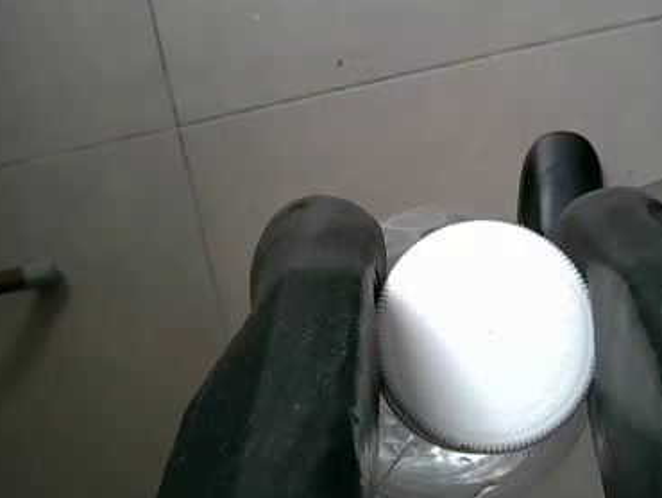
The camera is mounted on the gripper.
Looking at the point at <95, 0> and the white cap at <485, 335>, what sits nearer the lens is the white cap at <485, 335>.
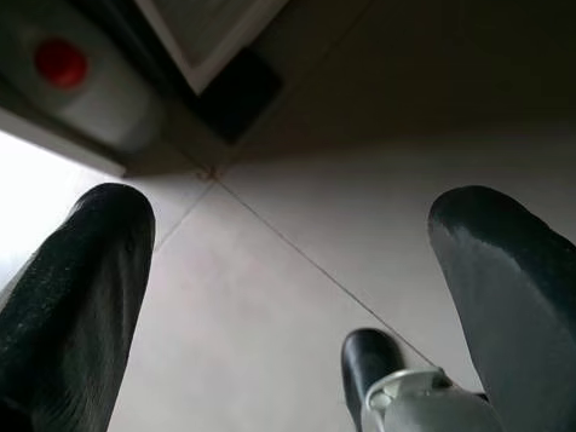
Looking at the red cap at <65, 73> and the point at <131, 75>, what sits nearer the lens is the red cap at <65, 73>.
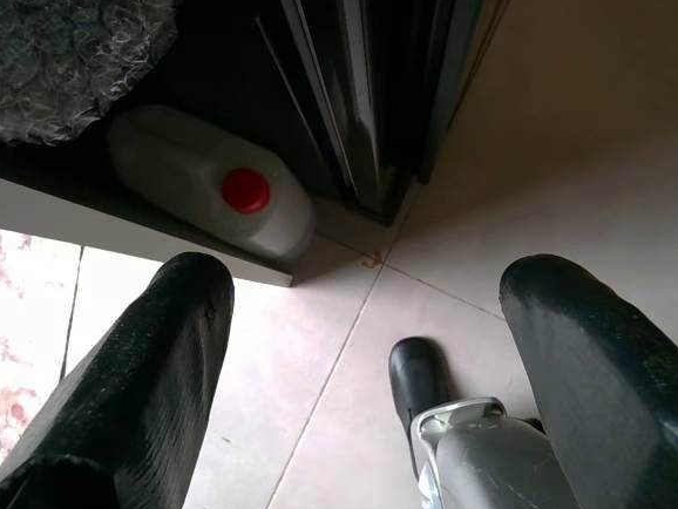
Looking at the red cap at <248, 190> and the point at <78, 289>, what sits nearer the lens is the red cap at <248, 190>.
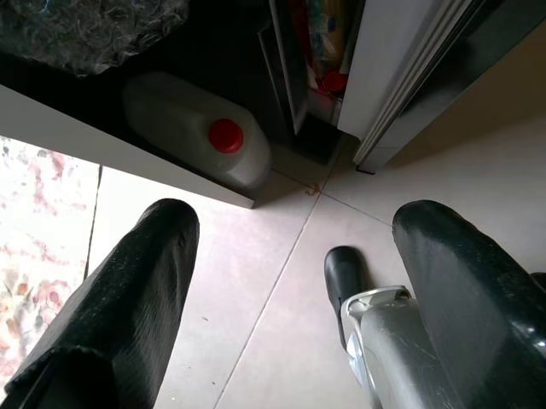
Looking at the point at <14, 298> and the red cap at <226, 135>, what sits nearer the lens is the red cap at <226, 135>.
